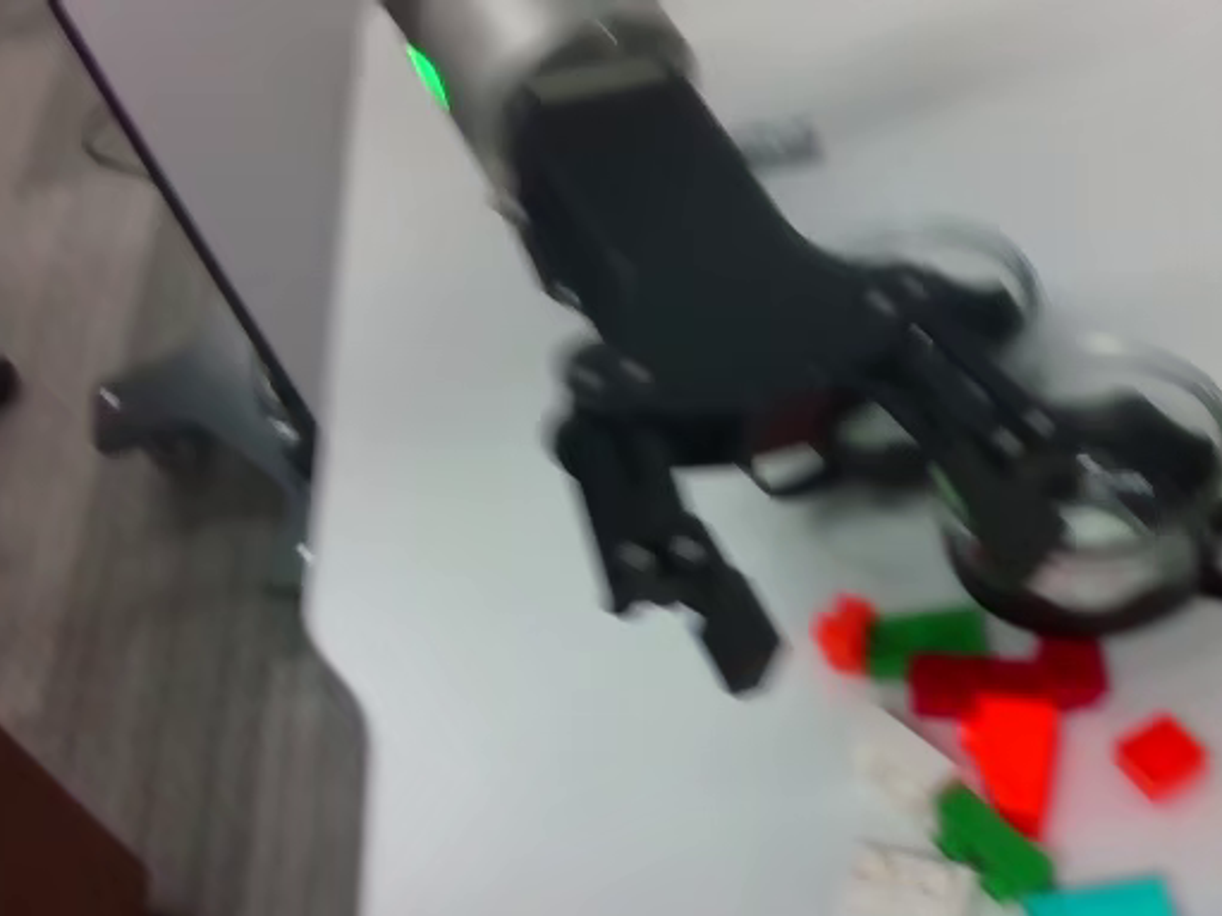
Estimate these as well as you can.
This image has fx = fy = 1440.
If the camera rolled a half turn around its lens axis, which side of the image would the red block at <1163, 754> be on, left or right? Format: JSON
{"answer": "left"}
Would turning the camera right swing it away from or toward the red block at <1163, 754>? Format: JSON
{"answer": "toward"}
